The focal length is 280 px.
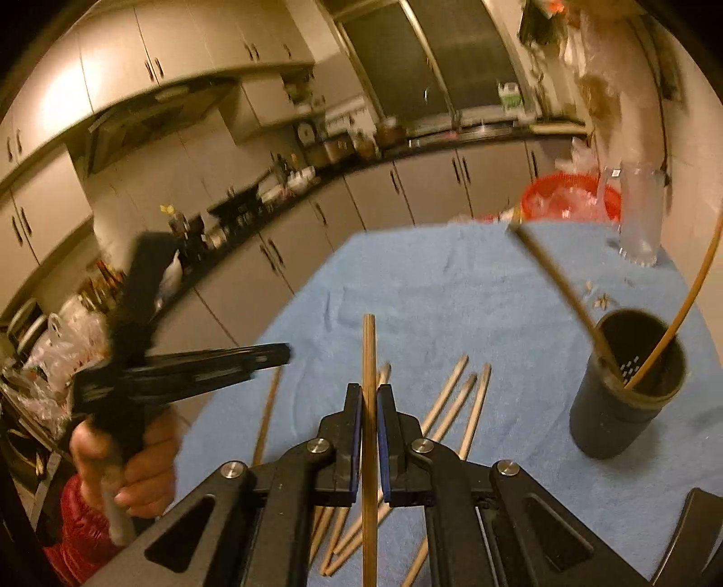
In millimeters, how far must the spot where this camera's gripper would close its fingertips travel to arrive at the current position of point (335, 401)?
187

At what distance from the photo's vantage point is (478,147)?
109.5cm

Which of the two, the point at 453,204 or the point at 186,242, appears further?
the point at 453,204

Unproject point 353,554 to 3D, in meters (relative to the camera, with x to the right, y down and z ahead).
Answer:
(-0.010, 0.192, 0.165)

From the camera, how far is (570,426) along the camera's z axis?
17.8cm

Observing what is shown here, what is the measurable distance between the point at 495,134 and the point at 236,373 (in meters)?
1.48

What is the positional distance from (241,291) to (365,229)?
1015 mm

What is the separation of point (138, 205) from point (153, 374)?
5.020 feet

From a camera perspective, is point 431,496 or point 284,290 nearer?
point 431,496

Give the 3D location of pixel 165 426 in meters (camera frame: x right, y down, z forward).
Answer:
(-0.126, 0.068, 0.131)

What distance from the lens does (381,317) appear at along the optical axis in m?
0.39

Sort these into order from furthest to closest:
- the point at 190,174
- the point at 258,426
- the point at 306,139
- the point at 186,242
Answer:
the point at 306,139
the point at 190,174
the point at 186,242
the point at 258,426

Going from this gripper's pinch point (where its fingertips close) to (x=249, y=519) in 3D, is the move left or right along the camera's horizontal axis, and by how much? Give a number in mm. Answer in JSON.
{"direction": "left", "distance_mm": 34}

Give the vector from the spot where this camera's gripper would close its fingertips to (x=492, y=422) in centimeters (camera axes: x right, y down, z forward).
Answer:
(11.3, 5.7, 9.0)

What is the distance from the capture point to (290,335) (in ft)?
1.43

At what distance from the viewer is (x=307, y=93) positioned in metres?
1.61

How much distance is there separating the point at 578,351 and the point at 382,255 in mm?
394

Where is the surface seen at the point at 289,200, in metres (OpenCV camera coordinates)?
(-0.375, -0.582, 1.243)

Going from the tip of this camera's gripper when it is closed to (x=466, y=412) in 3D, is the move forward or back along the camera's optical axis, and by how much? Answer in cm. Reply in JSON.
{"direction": "forward", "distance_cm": 10.8}

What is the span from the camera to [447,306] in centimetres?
35.8

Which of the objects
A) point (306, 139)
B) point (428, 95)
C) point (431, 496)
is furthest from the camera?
point (306, 139)

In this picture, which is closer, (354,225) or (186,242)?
(186,242)

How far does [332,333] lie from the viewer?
0.40 meters

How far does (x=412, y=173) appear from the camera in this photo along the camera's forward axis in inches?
53.73

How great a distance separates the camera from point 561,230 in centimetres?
39.2

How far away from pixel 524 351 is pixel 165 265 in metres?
0.32

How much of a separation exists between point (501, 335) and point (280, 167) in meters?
1.93
